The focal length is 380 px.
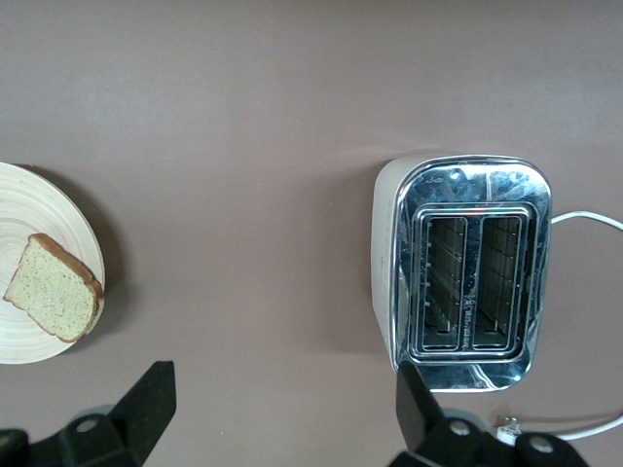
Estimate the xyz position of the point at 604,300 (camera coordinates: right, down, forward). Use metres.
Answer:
(0.438, 0.098, 0.562)

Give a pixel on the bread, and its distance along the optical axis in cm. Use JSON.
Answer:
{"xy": [54, 299], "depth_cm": 53.3}

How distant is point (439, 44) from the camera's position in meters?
0.494

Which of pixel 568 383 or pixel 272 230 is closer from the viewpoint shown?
pixel 272 230

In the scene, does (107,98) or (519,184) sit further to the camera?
(107,98)

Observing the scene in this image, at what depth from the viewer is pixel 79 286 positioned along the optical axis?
519 mm

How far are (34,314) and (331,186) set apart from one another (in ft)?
1.546

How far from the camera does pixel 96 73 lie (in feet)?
1.668

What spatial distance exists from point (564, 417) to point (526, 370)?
1.053ft

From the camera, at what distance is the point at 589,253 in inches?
21.55

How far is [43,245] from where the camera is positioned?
52.9cm

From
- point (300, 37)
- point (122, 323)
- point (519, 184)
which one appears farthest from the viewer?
point (122, 323)

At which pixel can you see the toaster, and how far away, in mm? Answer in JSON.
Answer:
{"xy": [472, 268], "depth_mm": 370}

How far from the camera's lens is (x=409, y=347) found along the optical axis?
15.39 inches

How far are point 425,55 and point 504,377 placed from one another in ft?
1.330

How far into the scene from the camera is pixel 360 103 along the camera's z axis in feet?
1.676

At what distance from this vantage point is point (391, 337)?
0.394 m

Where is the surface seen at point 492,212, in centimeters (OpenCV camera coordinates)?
(16.9, -2.1, 35.5)

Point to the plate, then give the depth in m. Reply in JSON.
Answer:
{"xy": [40, 208], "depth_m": 0.530}

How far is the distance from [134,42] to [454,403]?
71.3cm
